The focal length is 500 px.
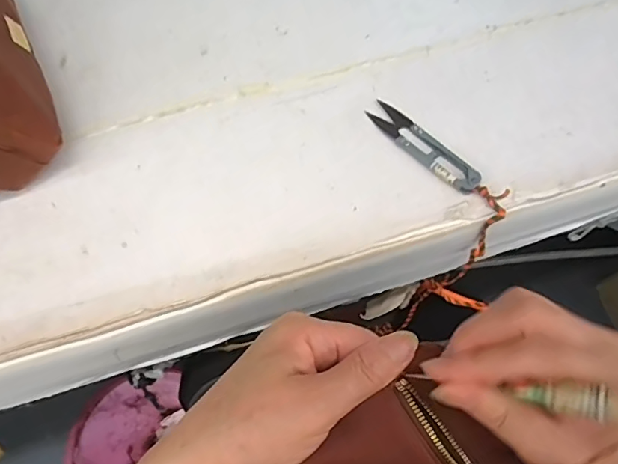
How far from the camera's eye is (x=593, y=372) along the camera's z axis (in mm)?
193

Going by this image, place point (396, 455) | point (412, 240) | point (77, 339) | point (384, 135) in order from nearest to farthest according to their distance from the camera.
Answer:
1. point (396, 455)
2. point (77, 339)
3. point (412, 240)
4. point (384, 135)

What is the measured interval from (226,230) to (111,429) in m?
0.650

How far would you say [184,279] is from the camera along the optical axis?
1.119ft

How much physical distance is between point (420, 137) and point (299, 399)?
24.8 cm

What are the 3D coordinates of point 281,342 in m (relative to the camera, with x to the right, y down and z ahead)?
(-0.012, 0.051, 0.228)

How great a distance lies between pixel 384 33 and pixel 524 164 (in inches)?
6.38

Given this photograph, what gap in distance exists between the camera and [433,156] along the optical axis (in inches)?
14.93

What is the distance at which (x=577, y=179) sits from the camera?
0.375 metres

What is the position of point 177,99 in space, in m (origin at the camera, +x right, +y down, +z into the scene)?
(-0.103, -0.103, 0.412)

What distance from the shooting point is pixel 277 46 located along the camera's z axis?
1.425 ft

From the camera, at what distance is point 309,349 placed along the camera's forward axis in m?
0.232

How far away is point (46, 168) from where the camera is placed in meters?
0.382

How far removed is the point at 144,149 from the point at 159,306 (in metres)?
0.128

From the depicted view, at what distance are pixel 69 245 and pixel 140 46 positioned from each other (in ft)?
0.596

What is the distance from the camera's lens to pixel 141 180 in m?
0.379

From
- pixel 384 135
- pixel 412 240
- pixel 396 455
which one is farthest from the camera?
pixel 384 135

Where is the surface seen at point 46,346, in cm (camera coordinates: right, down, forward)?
(-16.8, 7.4, 31.8)

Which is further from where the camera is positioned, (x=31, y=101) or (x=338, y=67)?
(x=338, y=67)

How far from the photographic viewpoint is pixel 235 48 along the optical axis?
434mm

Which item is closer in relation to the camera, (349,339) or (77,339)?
(349,339)

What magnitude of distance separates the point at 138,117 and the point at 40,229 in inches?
4.41
